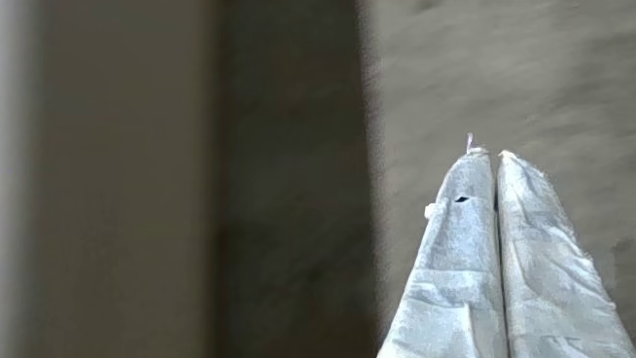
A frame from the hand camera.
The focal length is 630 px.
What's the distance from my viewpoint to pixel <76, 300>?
31.0 centimeters.
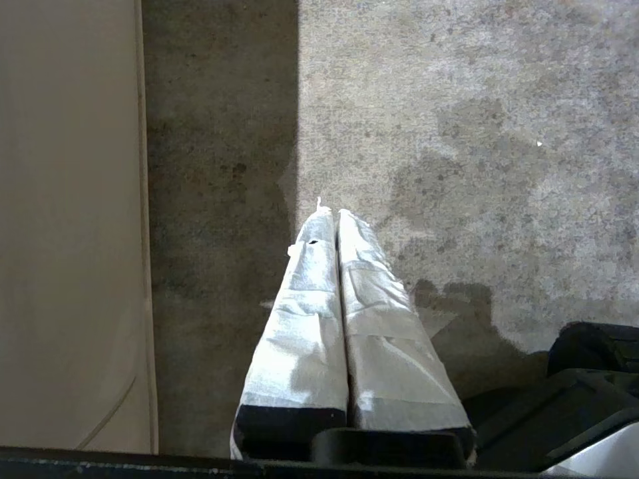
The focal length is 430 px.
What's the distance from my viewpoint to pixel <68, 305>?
22.5 centimeters.
